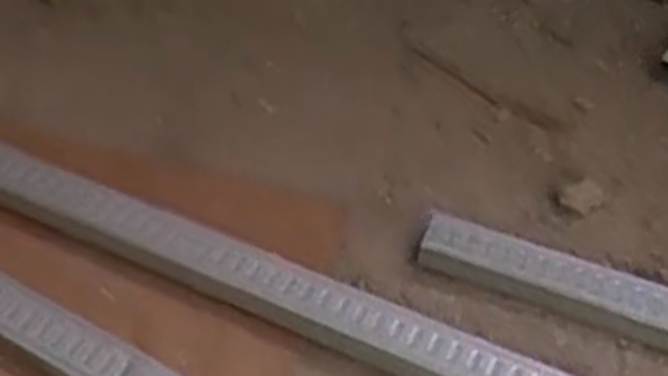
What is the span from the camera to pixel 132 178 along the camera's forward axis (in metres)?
0.695

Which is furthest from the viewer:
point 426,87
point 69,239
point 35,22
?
point 35,22

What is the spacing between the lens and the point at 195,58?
0.789 metres

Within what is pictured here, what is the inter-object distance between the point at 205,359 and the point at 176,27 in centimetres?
30.5

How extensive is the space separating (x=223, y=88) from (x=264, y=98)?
0.034m

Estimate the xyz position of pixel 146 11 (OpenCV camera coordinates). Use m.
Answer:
(-0.151, -0.142, 0.796)

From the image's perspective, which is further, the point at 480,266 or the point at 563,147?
the point at 563,147

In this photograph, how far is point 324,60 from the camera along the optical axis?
2.543 feet

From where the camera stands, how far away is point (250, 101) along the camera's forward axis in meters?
0.786

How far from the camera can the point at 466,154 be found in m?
0.707

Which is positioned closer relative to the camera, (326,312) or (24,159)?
(326,312)

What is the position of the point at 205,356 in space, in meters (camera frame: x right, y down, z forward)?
(-0.080, 0.104, 0.622)

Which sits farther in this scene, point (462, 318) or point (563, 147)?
point (563, 147)

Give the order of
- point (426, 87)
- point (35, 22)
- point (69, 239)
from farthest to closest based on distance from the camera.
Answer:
point (35, 22), point (426, 87), point (69, 239)

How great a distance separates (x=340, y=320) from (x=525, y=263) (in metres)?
0.121

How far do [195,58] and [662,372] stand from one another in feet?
1.347

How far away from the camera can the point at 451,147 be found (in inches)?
27.79

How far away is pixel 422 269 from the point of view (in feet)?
2.117

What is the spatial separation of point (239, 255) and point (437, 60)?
0.242 meters

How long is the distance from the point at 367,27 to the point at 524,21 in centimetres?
12.3

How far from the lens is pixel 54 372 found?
0.583m

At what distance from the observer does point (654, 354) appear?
2.001ft

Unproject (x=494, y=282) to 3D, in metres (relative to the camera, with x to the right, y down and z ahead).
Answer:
(0.098, 0.058, 0.630)
